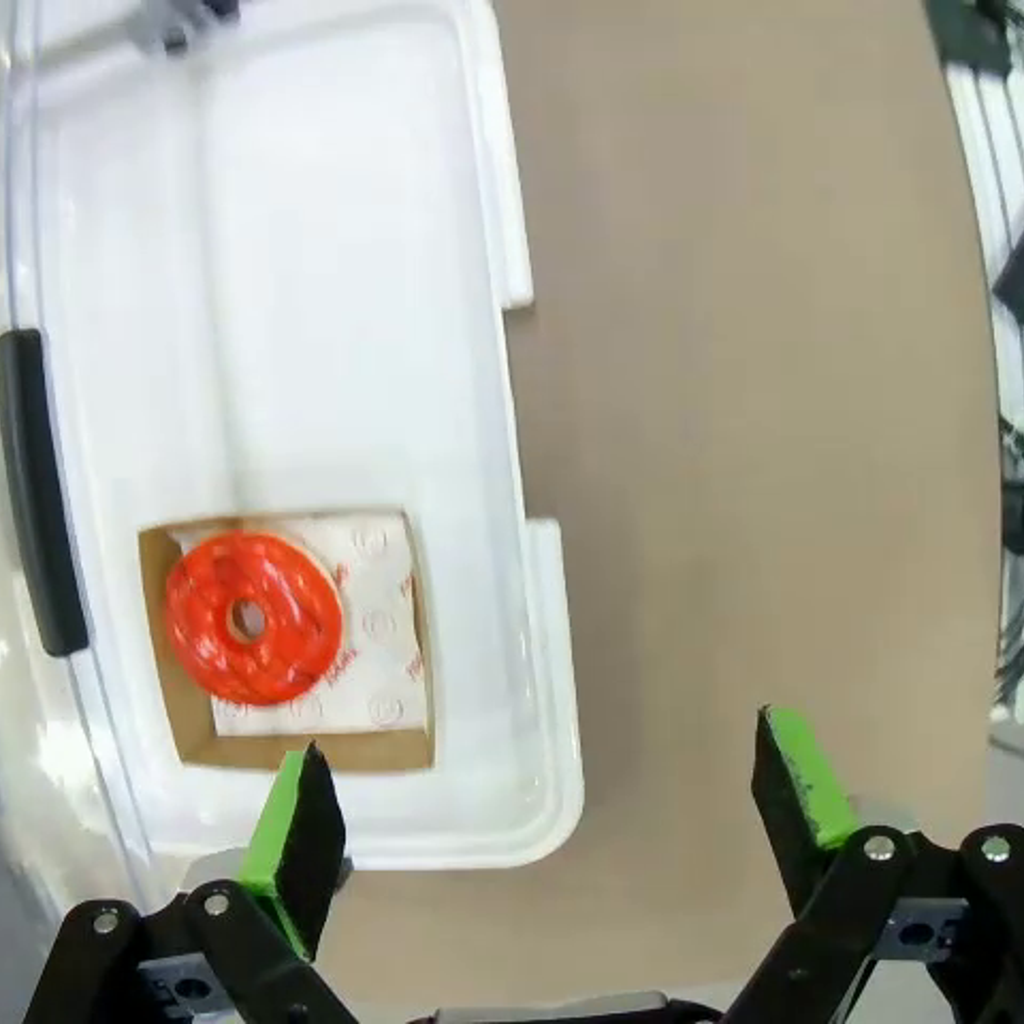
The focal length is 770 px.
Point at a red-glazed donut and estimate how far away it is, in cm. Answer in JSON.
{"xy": [240, 566], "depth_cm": 36.2}
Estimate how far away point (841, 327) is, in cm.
34.8
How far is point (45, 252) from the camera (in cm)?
37.9
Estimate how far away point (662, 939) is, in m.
0.41
